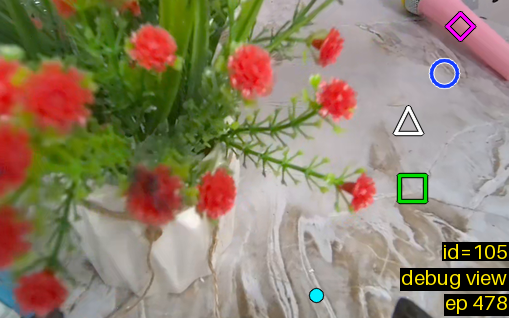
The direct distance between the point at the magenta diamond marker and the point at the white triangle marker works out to 6.7 inches.
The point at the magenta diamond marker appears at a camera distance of 14.6 inches.
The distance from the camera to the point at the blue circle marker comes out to 13.4 inches.
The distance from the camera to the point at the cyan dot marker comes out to 7.1 inches.
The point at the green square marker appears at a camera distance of 9.3 inches.
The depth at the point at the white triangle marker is 11.2 inches.
